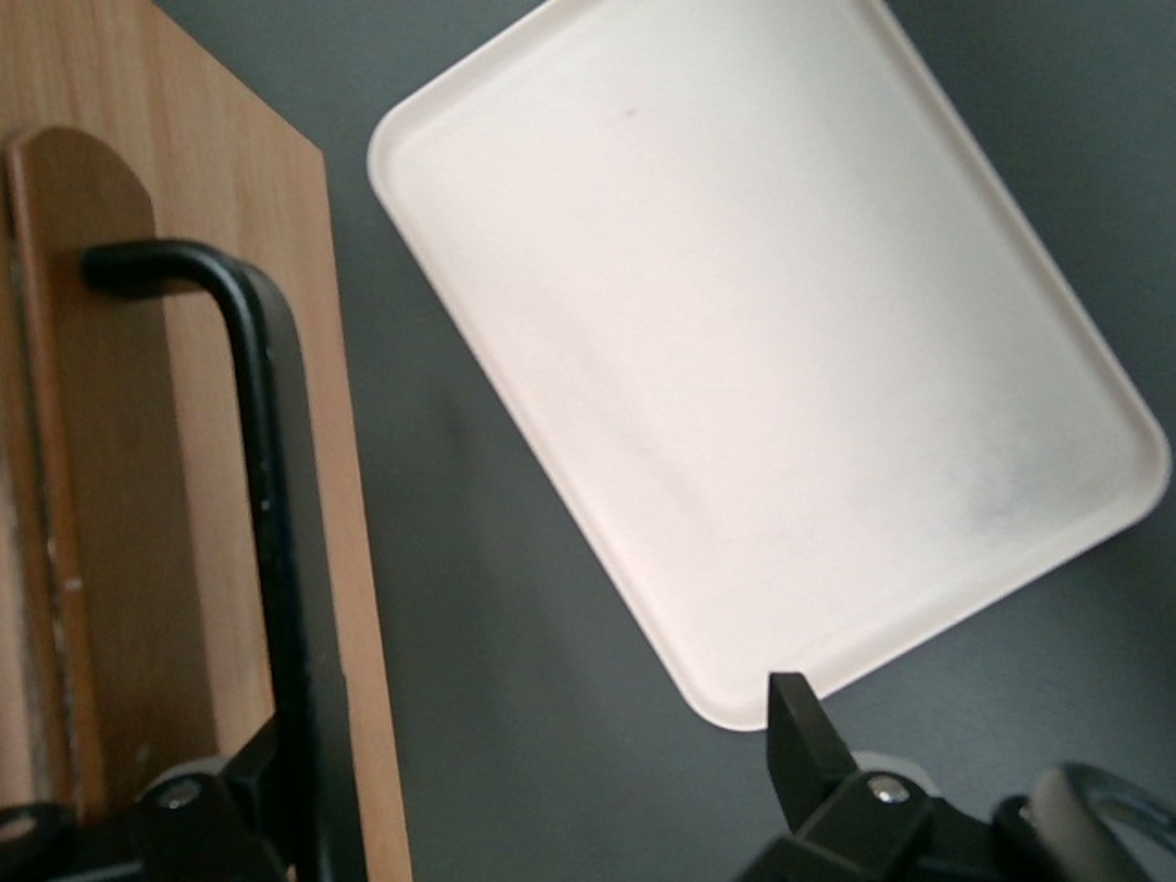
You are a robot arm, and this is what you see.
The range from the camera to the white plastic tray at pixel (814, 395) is 370 mm.
